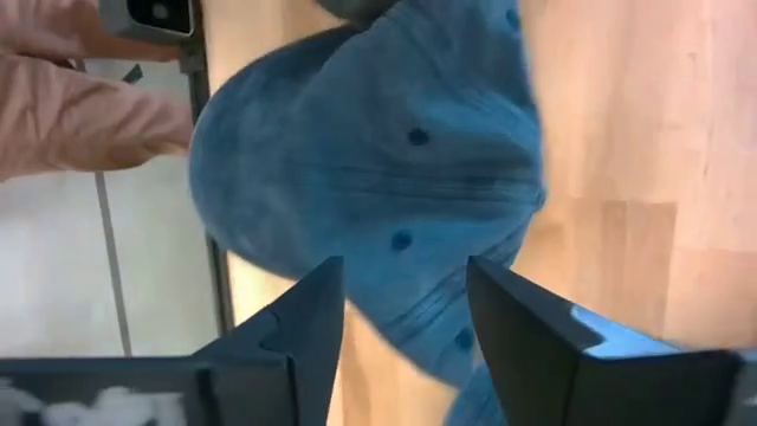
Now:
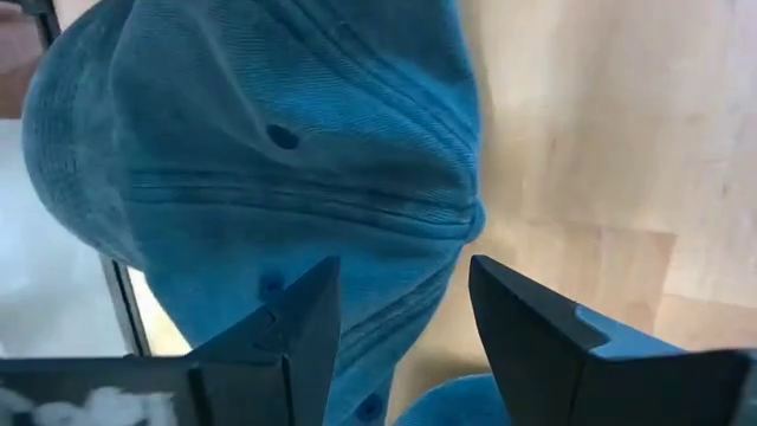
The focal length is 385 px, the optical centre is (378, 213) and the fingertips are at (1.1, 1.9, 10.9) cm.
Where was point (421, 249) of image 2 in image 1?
[505, 213]
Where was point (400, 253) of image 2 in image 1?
[489, 216]
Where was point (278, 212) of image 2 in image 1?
[400, 196]
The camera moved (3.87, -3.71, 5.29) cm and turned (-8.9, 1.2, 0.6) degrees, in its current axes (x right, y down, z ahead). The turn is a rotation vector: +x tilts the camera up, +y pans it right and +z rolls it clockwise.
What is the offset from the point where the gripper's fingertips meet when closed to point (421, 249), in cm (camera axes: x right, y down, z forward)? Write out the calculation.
In image 1: (505, 213)
Lens distortion: small
With the camera's turn undone = (505, 213) rotated by (8.9, -1.2, -0.6) degrees = (497, 152)
Shift in y = 152 − 249 = -97 px
Pixels from centre = 152 − 213 = -61 px
Depth = (focal length × move down − pixels from centre × move ahead) ÷ shift = (385 × (-3.71) − (-61) × 5.29) ÷ (-97) = (-1428.35 − (-322.69)) ÷ (-97) = -1105.66 ÷ (-97) = 11.4 cm
Right of the camera = (x − centre x) × depth ÷ focal length = (421 − 378) × 11.4 ÷ 385 = 1.3 cm
Down from the camera = (y − centre y) × depth ÷ focal length = (249 − 213) × 11.4 ÷ 385 = 1.1 cm
Offset = (right, down, depth) − fingertips = (1.3, 1.1, 11.4) − (1.1, 1.9, 10.9) = (0.2, -0.8, 0.5) cm
Would closing now pinch that exact spot? maybe
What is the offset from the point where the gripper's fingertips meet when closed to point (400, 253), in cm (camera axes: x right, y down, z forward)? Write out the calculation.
In image 1: (489, 216)
Lens distortion: small
With the camera's turn undone = (489, 216) rotated by (8.9, -1.2, -0.6) degrees = (481, 155)
Shift in y = 155 − 253 = -98 px
Pixels from centre = 155 − 213 = -58 px
Depth = (focal length × move down − pixels from centre × move ahead) ÷ shift = (385 × (-3.71) − (-58) × 5.29) ÷ (-98) = (-1428.35 − (-306.82)) ÷ (-98) = -1121.53 ÷ (-98) = 11.4 cm
Right of the camera = (x − centre x) × depth ÷ focal length = (400 − 378) × 11.4 ÷ 385 = 0.7 cm
Down from the camera = (y − centre y) × depth ÷ focal length = (253 − 213) × 11.4 ÷ 385 = 1.2 cm
Offset = (right, down, depth) − fingertips = (0.7, 1.2, 11.4) − (1.1, 1.9, 10.9) = (-0.4, -0.7, 0.5) cm
Would closing now pinch that exact spot? maybe
